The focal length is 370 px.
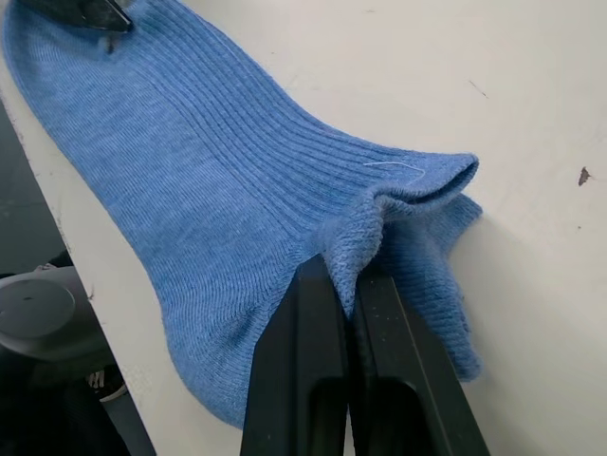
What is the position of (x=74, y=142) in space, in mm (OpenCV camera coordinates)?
(-98, -36, 157)

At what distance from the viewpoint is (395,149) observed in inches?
4.70

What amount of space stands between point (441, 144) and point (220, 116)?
85 millimetres

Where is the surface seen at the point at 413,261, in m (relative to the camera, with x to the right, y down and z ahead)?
(0.029, 0.009, 0.096)

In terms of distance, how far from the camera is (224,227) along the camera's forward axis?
12.3cm

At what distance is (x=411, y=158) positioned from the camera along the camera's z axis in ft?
0.38

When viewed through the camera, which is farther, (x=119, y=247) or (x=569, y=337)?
(x=119, y=247)

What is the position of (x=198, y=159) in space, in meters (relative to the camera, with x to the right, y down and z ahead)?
(-0.039, -0.026, 0.140)

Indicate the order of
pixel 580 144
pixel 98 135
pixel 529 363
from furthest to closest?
pixel 98 135 → pixel 580 144 → pixel 529 363

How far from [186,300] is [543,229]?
115 millimetres

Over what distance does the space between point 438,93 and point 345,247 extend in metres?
0.09

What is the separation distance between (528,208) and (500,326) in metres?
0.04

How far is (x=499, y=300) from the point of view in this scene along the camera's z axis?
10.8cm

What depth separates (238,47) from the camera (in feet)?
0.52

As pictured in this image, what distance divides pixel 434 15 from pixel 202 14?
0.11 m

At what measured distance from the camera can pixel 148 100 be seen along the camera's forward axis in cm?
15.7

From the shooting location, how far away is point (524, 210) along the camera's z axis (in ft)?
0.39

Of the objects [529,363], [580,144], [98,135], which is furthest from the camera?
[98,135]

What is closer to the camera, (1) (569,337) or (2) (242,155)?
(1) (569,337)

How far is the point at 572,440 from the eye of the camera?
3.73 inches

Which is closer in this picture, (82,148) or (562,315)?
(562,315)

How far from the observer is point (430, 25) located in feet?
0.50
